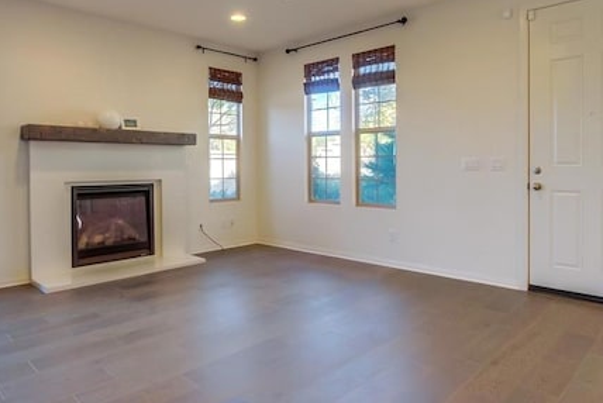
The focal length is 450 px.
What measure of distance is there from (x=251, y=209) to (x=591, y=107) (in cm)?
409

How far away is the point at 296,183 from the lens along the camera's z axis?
5.87 m

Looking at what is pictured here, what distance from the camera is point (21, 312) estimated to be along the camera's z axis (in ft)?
11.2

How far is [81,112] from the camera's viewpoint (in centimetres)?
453

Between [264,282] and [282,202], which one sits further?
[282,202]

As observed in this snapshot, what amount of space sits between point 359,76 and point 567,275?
9.13 feet

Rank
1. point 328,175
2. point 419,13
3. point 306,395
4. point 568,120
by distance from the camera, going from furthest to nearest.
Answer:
point 328,175
point 419,13
point 568,120
point 306,395

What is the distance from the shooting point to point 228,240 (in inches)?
237

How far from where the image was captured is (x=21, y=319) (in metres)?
3.26

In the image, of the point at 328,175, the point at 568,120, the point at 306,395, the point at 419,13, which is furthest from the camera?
the point at 328,175

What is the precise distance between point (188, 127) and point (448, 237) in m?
3.23

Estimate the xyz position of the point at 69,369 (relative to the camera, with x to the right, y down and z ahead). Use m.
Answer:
(-1.26, 0.91, 2.48)

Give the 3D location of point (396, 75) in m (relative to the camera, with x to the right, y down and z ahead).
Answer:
(1.00, -1.33, 4.73)

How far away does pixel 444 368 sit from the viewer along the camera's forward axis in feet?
8.24

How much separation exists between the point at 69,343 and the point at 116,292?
1.15m

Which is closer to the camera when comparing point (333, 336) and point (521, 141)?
point (333, 336)

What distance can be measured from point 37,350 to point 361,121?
380 cm

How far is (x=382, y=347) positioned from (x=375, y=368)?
30 cm

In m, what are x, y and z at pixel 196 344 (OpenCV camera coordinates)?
(-0.65, 0.87, 2.83)

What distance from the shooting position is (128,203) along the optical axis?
4.76m

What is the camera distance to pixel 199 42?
5.48m

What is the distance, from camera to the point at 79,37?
4456 mm

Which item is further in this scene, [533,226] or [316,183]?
[316,183]
